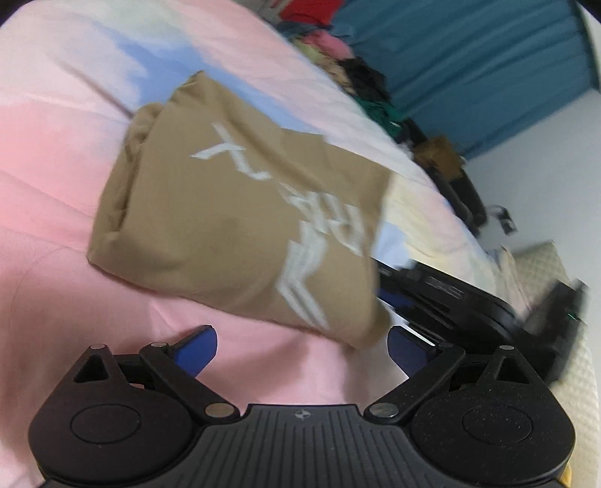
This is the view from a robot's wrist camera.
1. Along the optical axis, what's the offset from the spot at pixel (475, 67) to the spot at pixel (529, 164) (centimeters)?
22.9
2. The spot at pixel (491, 86) and the spot at pixel (412, 307): distance (centimeters)?
202.3
3. How far away from the viewer does the spot at pixel (99, 357) sit (centimeters)?
7.2
4. which one closer to camera, the spot at pixel (412, 307) or the spot at pixel (377, 118)?
spot at pixel (412, 307)
5. Which is at less depth: the spot at pixel (266, 105) or the spot at pixel (491, 86)?
spot at pixel (266, 105)
